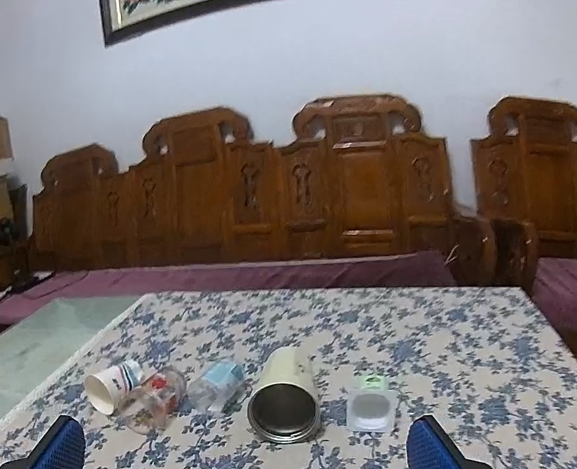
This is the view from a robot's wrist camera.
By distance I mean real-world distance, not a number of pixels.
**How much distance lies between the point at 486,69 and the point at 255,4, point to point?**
roughly 40.0 inches

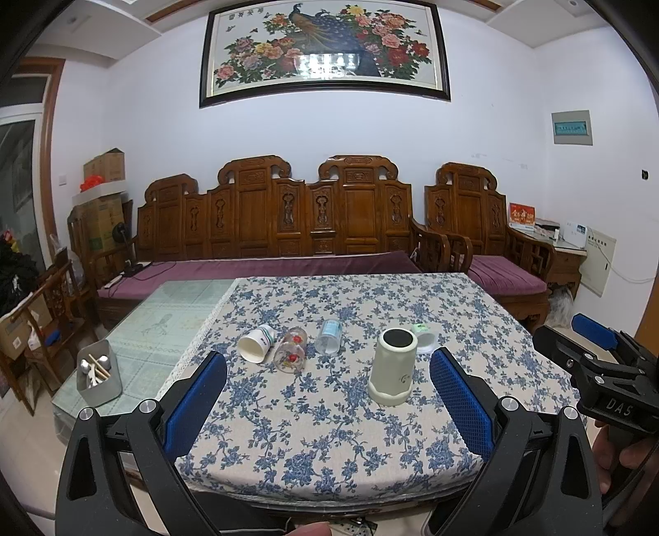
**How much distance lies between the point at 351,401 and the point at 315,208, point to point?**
roughly 54.0 inches

